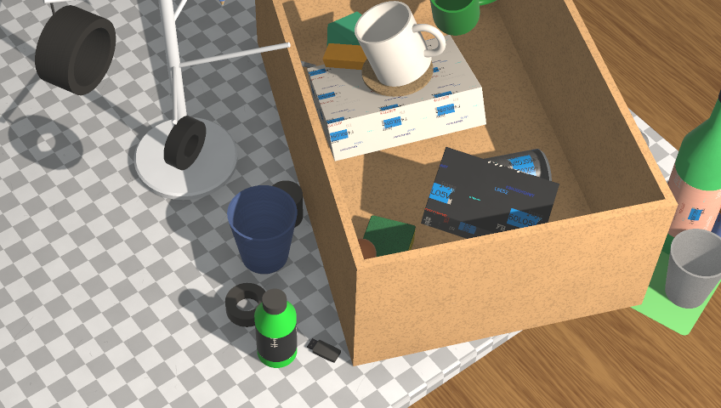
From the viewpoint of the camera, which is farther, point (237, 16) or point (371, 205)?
point (237, 16)

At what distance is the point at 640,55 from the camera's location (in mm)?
3246

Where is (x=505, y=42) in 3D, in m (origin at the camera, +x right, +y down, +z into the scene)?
(0.228, -0.254, 2.000)

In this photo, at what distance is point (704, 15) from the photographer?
334.1cm

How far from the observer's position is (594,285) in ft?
5.367

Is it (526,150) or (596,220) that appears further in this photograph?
(526,150)

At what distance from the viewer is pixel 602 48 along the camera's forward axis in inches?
128.32

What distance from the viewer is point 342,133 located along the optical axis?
1709 mm

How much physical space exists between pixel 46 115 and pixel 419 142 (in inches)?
21.83

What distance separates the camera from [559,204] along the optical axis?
5.924ft

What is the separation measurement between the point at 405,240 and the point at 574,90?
12.52 inches

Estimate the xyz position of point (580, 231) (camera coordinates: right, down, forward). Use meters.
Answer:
(0.263, 0.033, 1.526)

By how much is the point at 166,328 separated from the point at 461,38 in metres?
0.679

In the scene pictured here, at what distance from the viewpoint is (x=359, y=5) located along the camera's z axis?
6.461 ft

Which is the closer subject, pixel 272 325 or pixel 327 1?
pixel 272 325

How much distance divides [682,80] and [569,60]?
152.1cm

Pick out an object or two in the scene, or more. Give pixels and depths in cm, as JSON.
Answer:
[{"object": "mug", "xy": [399, 50], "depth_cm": 167.6}]

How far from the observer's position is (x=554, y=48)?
5.966 feet
